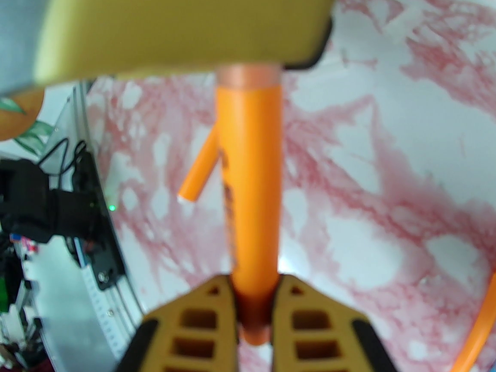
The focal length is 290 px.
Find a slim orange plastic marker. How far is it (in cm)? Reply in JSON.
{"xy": [249, 97], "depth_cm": 5.8}
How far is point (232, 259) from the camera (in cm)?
7.6
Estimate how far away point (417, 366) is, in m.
0.119
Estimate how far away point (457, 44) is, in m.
0.155
